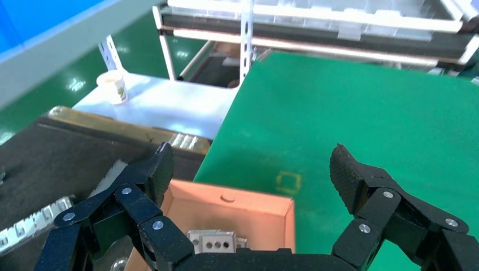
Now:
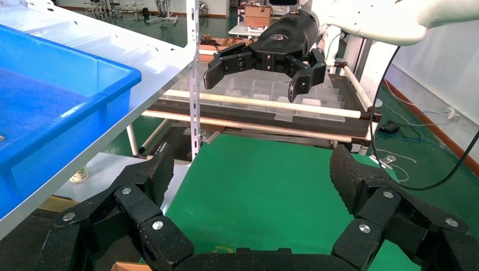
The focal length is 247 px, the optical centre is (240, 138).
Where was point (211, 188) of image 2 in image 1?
[269, 109]
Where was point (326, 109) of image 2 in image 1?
[408, 21]
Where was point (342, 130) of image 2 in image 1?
[426, 50]
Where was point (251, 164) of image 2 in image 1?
[314, 84]
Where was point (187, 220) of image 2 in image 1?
[243, 142]
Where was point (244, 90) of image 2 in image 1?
[300, 2]
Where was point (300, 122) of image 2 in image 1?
[371, 40]
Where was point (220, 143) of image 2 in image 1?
[273, 62]
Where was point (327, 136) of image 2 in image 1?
[406, 58]
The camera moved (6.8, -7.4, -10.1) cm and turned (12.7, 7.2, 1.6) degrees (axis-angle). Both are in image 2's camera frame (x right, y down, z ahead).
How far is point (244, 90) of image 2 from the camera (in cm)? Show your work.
Same point in image 1: (300, 2)
Lens distortion: small
Corrected for the turn = (300, 2) rotated by (-12.7, -7.2, -1.6) degrees = (261, 67)
Disparity in y = 67 − 90 = -23 px
Pixels from centre = 67 − 138 = -71 px
Depth = (focal length × move down − pixels from centre × move ahead) ÷ disparity = (247 × (-7.4) − (-71) × (-10.1)) ÷ (-23) = (-1827.8 − 717.1) ÷ (-23) = -2544.9 ÷ (-23) = 110.6 cm
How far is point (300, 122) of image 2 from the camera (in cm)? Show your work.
Same point in image 1: (371, 40)
Lens distortion: small
Corrected for the turn = (371, 40) rotated by (-12.7, -7.2, -1.6) degrees = (326, 100)
Disparity in x = 326 − 300 = 26 px
Pixels from centre = 326 − 240 = 86 px
Depth = (focal length × move right − pixels from centre × move ahead) ÷ disparity = (247 × 6.8 − 86 × (-10.1)) ÷ 26 = (1679.6 − (-868.6)) ÷ 26 = 2548.2 ÷ 26 = 98.0 cm
